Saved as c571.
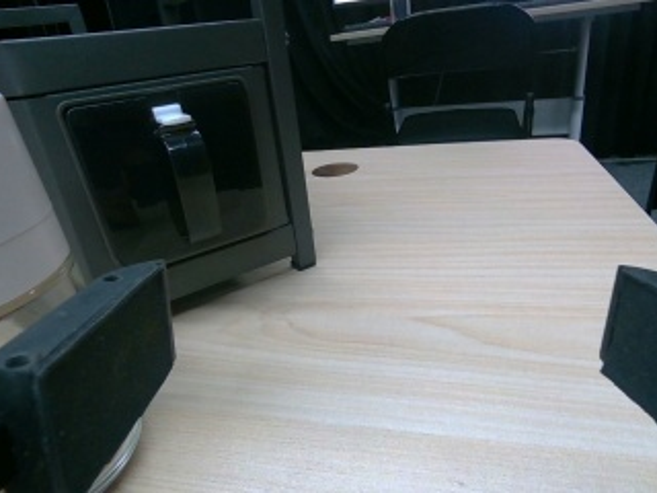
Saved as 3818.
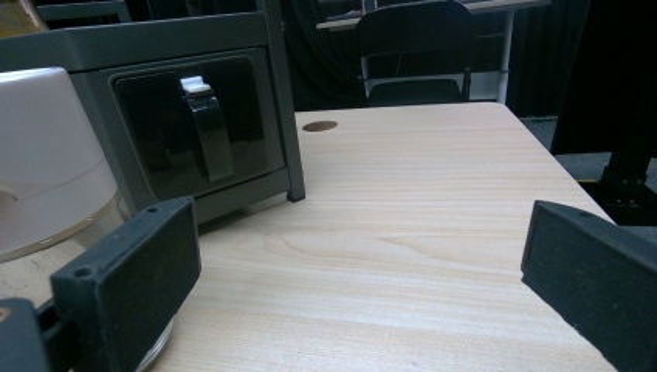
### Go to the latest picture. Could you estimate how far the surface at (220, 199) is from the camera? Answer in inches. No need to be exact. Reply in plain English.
The distance between the lens and the surface at (220, 199) is 13 in.

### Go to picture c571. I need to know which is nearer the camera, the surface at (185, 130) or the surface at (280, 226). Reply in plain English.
Looking at the surface at (185, 130) and the surface at (280, 226), the camera sits closer to the surface at (185, 130).

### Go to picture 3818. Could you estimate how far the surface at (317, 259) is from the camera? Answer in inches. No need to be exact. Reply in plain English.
The camera is separated from the surface at (317, 259) by 11 in.

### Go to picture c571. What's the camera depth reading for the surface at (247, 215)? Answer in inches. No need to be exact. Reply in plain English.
The z-distance from the camera to the surface at (247, 215) is 13 in.

